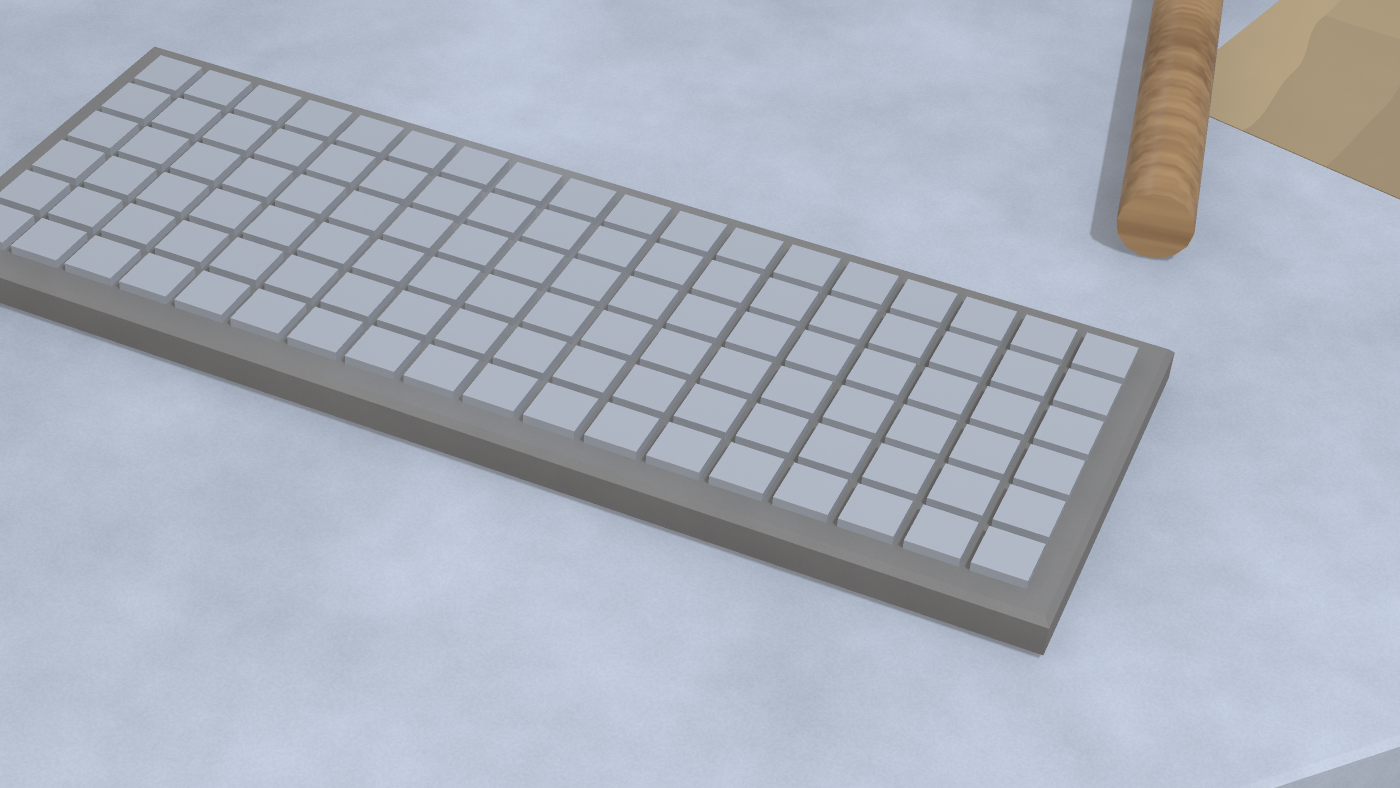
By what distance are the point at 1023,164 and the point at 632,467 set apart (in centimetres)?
22.2

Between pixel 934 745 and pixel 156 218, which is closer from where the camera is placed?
pixel 934 745

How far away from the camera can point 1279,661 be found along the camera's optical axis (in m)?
0.66

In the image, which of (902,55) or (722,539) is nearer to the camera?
(722,539)

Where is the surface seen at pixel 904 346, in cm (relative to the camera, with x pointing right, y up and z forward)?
(6.0, 1.4, 72.3)

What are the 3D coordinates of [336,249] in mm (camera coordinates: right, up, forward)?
(-110, 44, 743)

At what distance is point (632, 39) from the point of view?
2.879ft

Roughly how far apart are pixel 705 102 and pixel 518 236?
0.391ft

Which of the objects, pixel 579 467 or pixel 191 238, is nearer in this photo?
pixel 579 467

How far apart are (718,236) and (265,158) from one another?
0.15 meters

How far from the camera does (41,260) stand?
28.87 inches

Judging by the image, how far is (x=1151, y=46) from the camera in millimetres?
858

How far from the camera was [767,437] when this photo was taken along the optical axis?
0.69m

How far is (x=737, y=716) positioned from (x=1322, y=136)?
1.154 feet

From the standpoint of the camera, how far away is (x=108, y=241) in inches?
29.11

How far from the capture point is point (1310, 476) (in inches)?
28.14

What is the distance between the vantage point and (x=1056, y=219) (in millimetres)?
807
